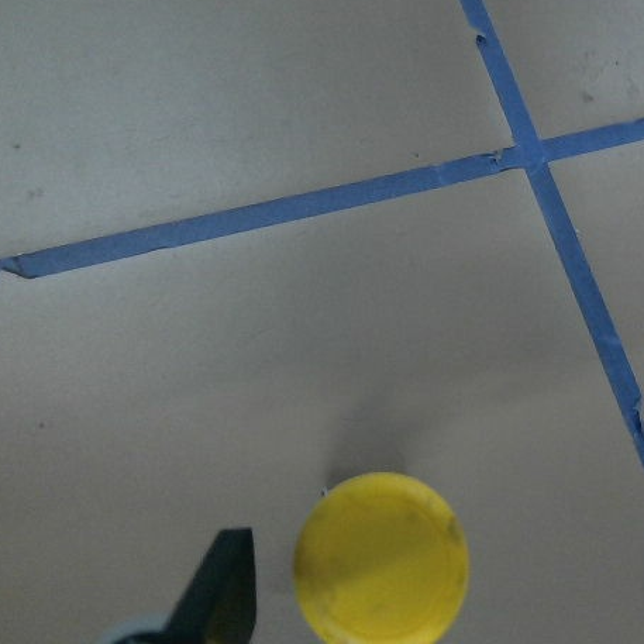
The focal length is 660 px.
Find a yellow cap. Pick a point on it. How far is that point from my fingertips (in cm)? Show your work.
Where the fingertips would meet: pixel (446, 541), depth ≈ 16.0 cm
Yellow cap: pixel (382, 551), depth ≈ 16.7 cm
Ahead = object depth - fingertip depth = 16.7 - 16.0 = 0.7 cm
Right of the fingertips ≈ -1.6 cm
Down from the fingertips ≈ 0.5 cm
Distance = √(ahead² + right² + down²) = √(0.7² + (-1.6)² + 0.5²) = 1.8 cm
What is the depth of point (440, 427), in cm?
23.1
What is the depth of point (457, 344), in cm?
24.1
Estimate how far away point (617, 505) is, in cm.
22.8
